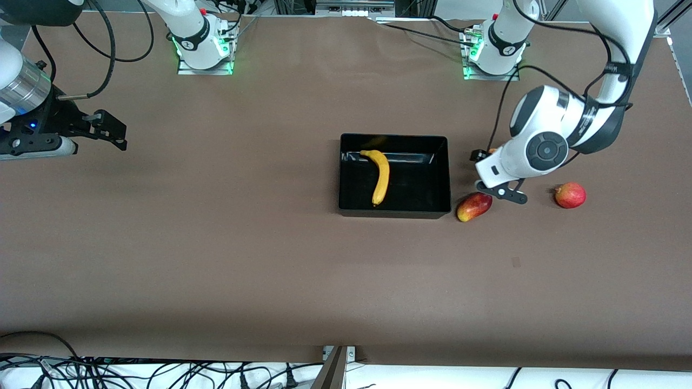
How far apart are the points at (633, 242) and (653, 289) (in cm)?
13.8
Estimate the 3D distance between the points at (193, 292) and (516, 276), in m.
0.938
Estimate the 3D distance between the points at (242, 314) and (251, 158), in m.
0.484
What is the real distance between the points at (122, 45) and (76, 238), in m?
0.719
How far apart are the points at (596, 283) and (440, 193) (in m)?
0.512
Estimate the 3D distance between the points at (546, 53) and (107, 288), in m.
1.650
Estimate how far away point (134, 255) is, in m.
1.048
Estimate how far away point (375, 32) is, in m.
1.282
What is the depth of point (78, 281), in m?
1.025
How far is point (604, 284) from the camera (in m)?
1.028
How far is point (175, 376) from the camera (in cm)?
95.4
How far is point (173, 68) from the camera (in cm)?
126.5
